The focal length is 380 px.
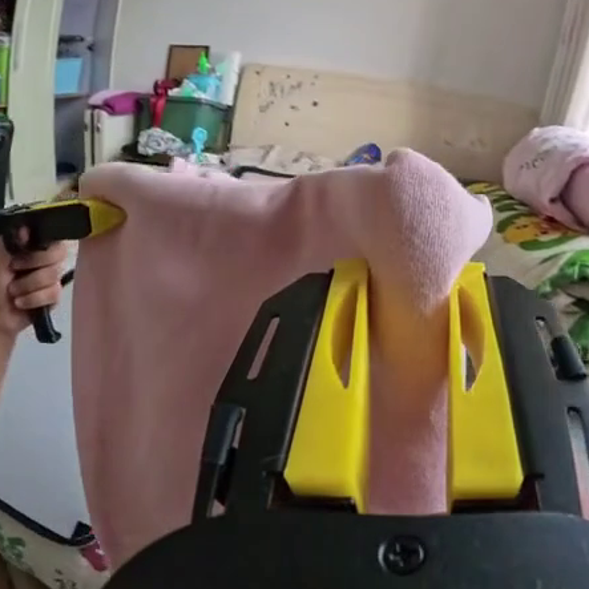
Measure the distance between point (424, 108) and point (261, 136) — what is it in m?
1.602

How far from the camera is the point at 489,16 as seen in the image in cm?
237.1

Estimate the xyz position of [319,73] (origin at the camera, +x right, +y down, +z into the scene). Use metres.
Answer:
(0.134, -2.047, 3.192)

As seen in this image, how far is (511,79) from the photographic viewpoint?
2.567 metres

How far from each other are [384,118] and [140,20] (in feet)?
9.360

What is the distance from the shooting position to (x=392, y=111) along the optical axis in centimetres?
312.1

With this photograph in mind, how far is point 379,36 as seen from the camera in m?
2.834

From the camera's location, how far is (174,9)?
10.527 feet

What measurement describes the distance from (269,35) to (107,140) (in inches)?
73.13

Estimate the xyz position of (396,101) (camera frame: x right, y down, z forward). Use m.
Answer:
(0.853, -1.763, 3.069)

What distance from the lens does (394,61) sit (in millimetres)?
2906

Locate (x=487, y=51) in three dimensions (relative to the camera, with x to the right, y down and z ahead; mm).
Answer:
(1544, -2139, 2537)

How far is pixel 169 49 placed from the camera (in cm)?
342.9

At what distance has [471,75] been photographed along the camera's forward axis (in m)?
2.702

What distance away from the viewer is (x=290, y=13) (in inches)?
117.11
